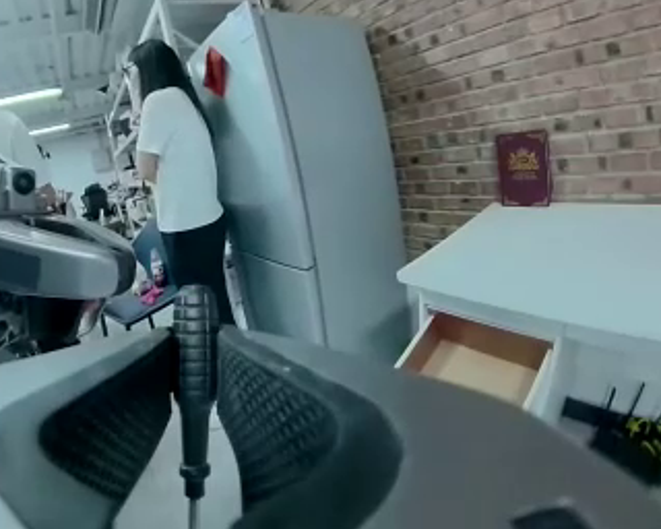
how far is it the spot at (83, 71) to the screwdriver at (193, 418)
about 4187 mm

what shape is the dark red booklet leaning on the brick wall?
rectangular

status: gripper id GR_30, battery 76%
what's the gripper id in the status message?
GR_30

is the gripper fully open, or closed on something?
closed on something

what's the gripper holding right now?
a screwdriver with a dark handle

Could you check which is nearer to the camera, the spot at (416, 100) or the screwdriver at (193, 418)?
the screwdriver at (193, 418)

